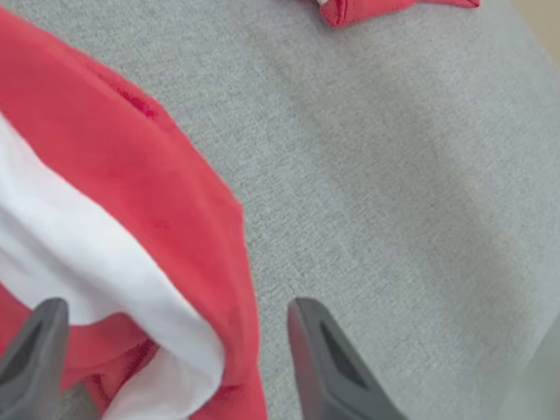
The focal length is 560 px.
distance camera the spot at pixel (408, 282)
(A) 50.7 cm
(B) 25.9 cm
(B) 25.9 cm
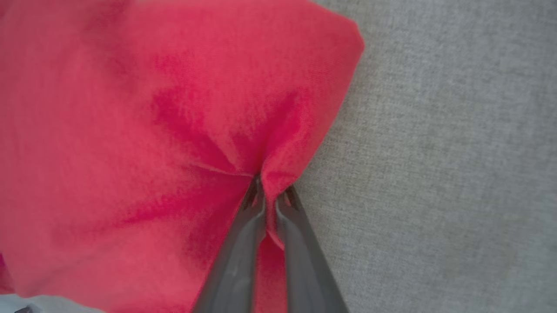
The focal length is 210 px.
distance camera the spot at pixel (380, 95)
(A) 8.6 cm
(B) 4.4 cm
(A) 8.6 cm
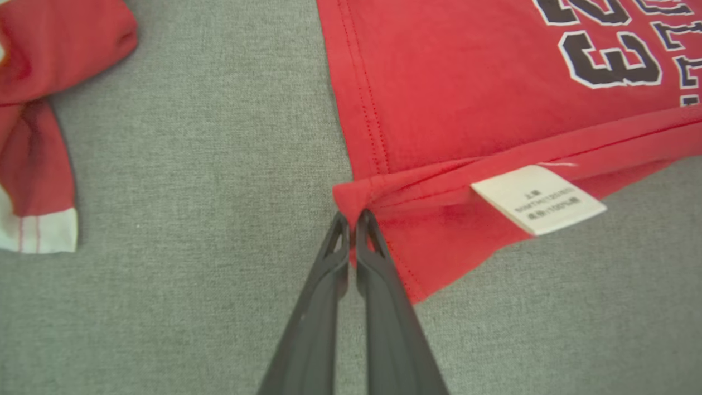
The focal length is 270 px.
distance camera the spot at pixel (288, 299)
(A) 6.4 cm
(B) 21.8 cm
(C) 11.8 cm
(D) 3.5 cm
(C) 11.8 cm
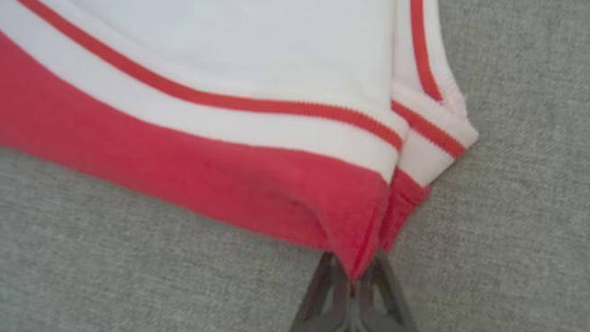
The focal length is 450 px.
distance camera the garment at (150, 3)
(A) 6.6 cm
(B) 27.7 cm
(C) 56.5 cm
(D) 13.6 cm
(D) 13.6 cm
